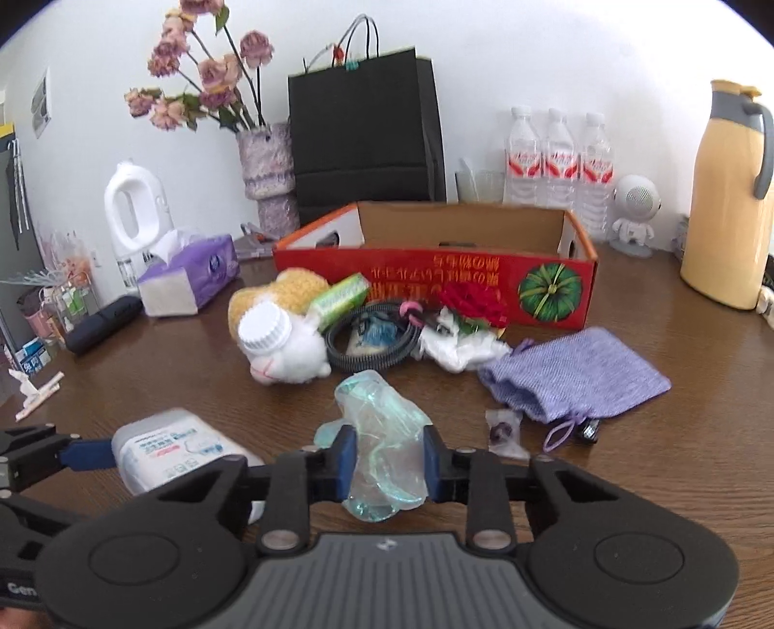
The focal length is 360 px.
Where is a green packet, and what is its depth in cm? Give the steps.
Pixel: (345, 295)
Endpoints: (331, 287), (347, 312)
Size in pixels = √((347 - 331)² + (312 - 287)²) = 30 px
Real size ≈ 2.6 cm
Distance from the camera = focal length · real size / size in pixels = 360 · 2.6 / 30 = 31.2 cm
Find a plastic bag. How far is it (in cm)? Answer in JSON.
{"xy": [388, 483], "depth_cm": 12.7}
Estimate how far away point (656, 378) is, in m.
0.223
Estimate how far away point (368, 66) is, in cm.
44.1
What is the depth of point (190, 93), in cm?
51.2
